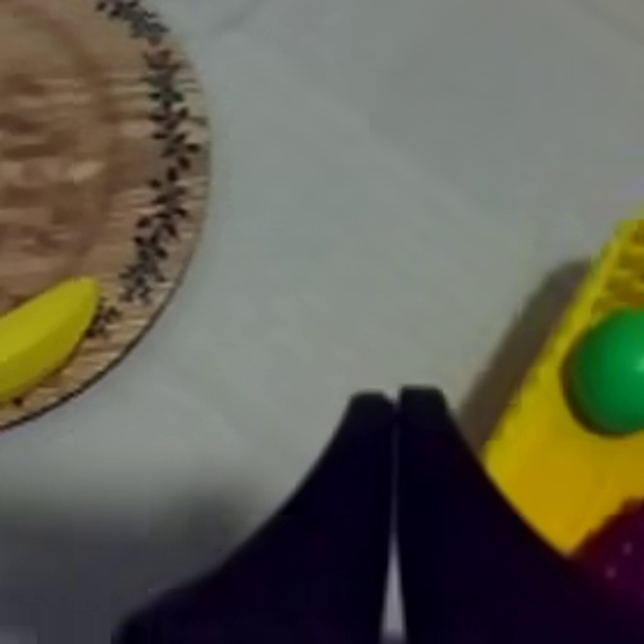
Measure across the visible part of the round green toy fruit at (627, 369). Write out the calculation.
Real size ≈ 6.5 cm
Opposite edges: (627, 308), (627, 435)
Size in pixels = 435 - 308 = 127 px
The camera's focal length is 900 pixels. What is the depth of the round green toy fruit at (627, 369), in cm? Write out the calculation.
Depth = focal length · real size / size in pixels = 900 · 6.5 / 127 = 46.1 cm
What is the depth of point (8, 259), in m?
0.398
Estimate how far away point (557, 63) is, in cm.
57.0
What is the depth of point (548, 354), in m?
0.361
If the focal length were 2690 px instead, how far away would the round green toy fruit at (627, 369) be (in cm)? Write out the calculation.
Depth = focal length · real size / size in pixels = 2690 · 6.5 / 127 = 137.7 cm
